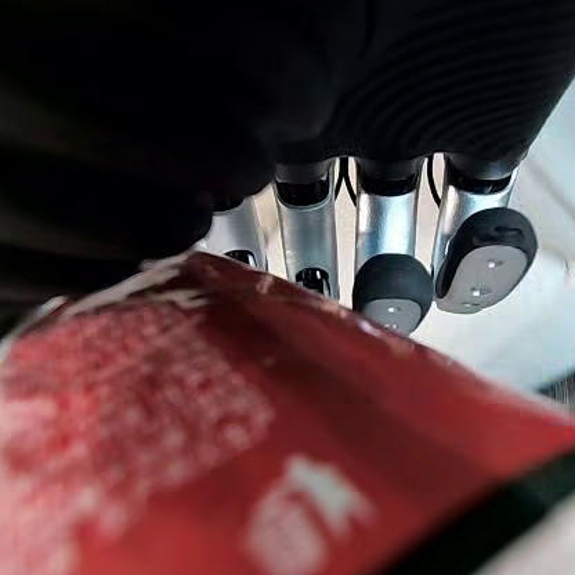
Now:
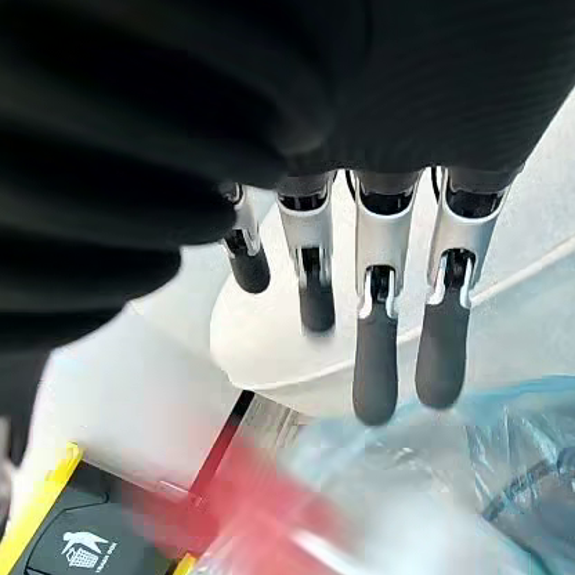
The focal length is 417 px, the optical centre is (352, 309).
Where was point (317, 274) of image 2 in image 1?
moved
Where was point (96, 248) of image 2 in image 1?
on the gripper
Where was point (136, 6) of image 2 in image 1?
on the gripper
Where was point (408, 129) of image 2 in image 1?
on the gripper
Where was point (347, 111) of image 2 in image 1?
on the gripper
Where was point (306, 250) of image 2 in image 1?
moved
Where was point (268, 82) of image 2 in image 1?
on the gripper
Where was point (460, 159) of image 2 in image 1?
on the gripper
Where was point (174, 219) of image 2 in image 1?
on the gripper
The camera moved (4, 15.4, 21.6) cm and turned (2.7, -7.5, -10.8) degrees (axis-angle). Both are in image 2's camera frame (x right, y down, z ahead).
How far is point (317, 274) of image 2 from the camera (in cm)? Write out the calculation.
Same point in image 1: it moved, so can't triangulate
Depth by eye: about 13.7 cm
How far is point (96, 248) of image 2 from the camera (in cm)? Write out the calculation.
Same point in image 1: it moves with the camera, so can't triangulate
Depth by eye: about 6.5 cm
